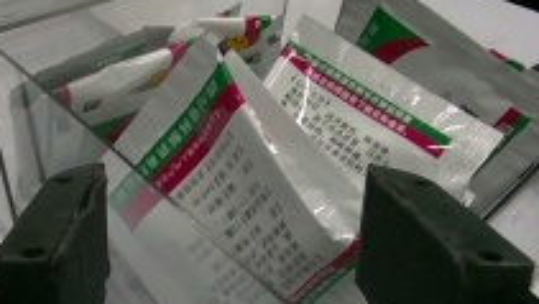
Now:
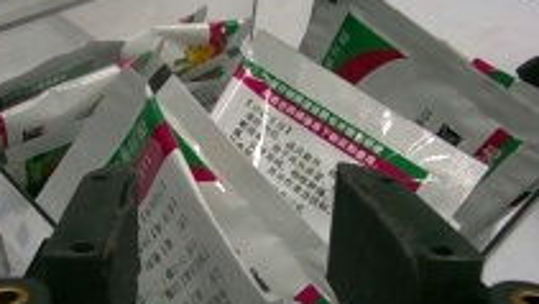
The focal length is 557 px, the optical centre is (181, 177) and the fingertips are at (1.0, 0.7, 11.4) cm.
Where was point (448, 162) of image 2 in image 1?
[469, 130]
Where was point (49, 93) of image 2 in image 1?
[110, 69]
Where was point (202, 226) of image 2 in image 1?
[266, 167]
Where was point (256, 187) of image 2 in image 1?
[303, 147]
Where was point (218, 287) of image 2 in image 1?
[278, 220]
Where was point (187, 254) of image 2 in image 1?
[249, 195]
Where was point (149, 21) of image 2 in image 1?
[189, 15]
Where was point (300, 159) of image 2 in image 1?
[338, 128]
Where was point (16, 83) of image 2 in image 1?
[80, 59]
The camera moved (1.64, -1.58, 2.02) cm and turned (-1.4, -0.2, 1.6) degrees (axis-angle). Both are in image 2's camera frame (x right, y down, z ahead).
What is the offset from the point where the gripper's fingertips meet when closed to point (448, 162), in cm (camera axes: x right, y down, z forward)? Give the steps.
Match in image 1: (469, 130)
Lens distortion: small
Without the rotation = (469, 130) rotated by (1.4, 0.2, -1.6) degrees = (471, 108)
Shift in y = 108 - 162 = -54 px
Pixels from centre = 108 - 177 = -69 px
Depth = (focal length * move down - pixels from centre * move ahead) / shift = (557 * (-1.58) - (-69) * 2.02) / (-54) = (-880.06 - (-139.38)) / (-54) = -740.68 / (-54) = 13.7 cm
Right of the camera = (x - centre x) * depth / focal length = (448 - 181) * 13.7 / 557 = 6.6 cm
Down from the camera = (y - centre y) * depth / focal length = (162 - 177) * 13.7 / 557 = -0.4 cm
Offset = (right, down, depth) - fingertips = (6.6, -0.4, 13.7) - (1.0, 0.7, 11.4) = (5.6, -1.1, 2.3) cm
Between the fingers? no
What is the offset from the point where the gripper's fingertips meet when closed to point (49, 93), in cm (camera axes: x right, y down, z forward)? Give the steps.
Match in image 1: (110, 69)
Lens distortion: small
Without the rotation = (110, 69) rotated by (1.4, 0.2, -1.6) degrees = (108, 57)
Shift in x = 108 - 49 = 59 px
Pixels from centre = 108 - 181 = -73 px
Depth = (focal length * move right - pixels from centre * move ahead) / shift = (557 * 1.64 - (-73) * 2.02) / 59 = (913.48 - (-147.46)) / 59 = 1060.94 / 59 = 18.0 cm
Right of the camera = (x - centre x) * depth / focal length = (49 - 181) * 18.0 / 557 = -4.3 cm
Down from the camera = (y - centre y) * depth / focal length = (93 - 177) * 18.0 / 557 = -2.7 cm
Offset = (right, down, depth) - fingertips = (-4.3, -2.7, 18.0) - (1.0, 0.7, 11.4) = (-5.3, -3.4, 6.6) cm
Between the fingers? no
